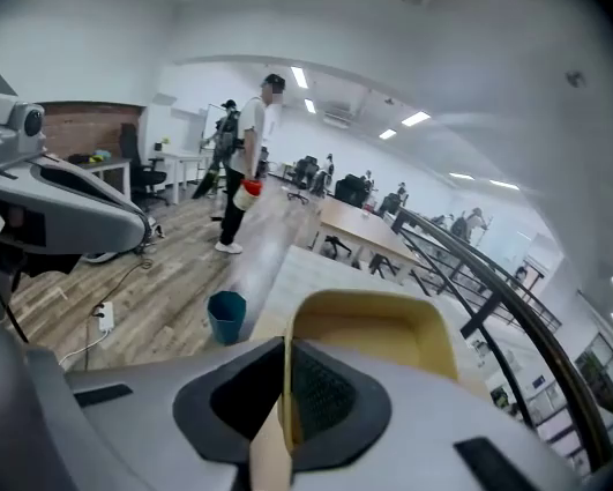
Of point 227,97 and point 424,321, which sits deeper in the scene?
point 227,97
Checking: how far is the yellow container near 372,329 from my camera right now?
~15 cm
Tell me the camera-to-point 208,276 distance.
~136 cm
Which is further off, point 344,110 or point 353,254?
point 344,110
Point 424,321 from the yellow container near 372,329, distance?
~6 cm
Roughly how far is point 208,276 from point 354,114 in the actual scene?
~637 cm
